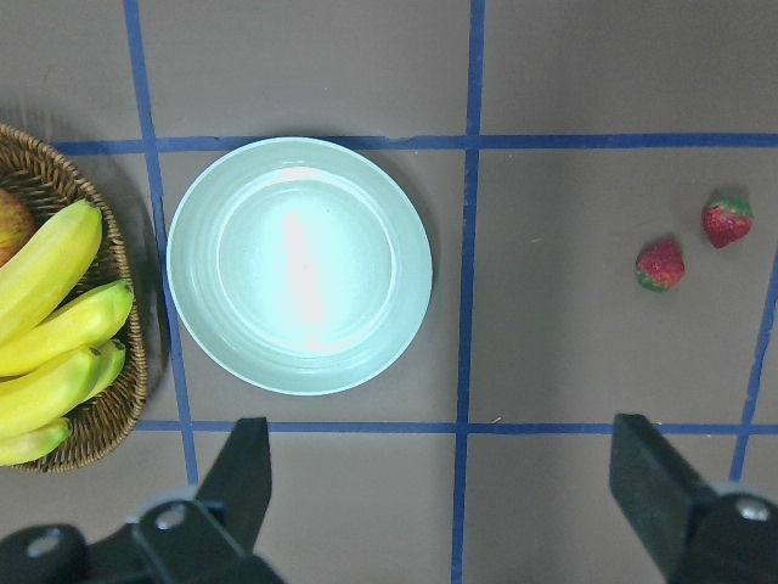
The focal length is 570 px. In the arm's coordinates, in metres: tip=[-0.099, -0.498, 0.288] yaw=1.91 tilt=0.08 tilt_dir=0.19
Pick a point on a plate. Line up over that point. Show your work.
Plate: pixel (300, 258)
Going straight down, the gripper lands at: (426, 241)
Gap right in the image: about -0.095 m
Gap up in the image: about -0.015 m
Image right, in the arm's axes = (cos(yaw), sin(yaw)) = (cos(1.91), sin(1.91)) = (-0.333, 0.943)
Image up, in the arm's axes = (-sin(yaw), cos(yaw)) = (-0.943, -0.333)
Move = gap right * image right + gap up * image up = -0.095 * (-0.333, 0.943) + (-0.015) * (-0.943, -0.333) = (0.046, -0.085) m
Target = tip + move = (-0.099, -0.498) + (0.046, -0.085) = (-0.053, -0.583) m
Length of the move = sqrt(0.046^2 + (-0.085)^2) = 0.097 m
Lined up already (within 0.02 m)? 0.097 >= 0.02, so no
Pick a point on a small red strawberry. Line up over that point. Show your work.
Small red strawberry: pixel (727, 218)
Going straight down, the gripper lands at: (426, 241)
Gap right in the image: about 0.213 m
Gap up in the image: about 0.013 m
Image right, in the arm's axes = (cos(yaw), sin(yaw)) = (cos(1.91), sin(1.91)) = (-0.333, 0.943)
Image up, in the arm's axes = (-sin(yaw), cos(yaw)) = (-0.943, -0.333)
Move = gap right * image right + gap up * image up = 0.213 * (-0.333, 0.943) + 0.013 * (-0.943, -0.333) = (-0.083, 0.197) m
Target = tip + move = (-0.099, -0.498) + (-0.083, 0.197) = (-0.182, -0.301) m
Length of the move = sqrt((-0.083)^2 + 0.197^2) = 0.214 m
Lined up already (within 0.02 m)? 0.214 >= 0.02, so no
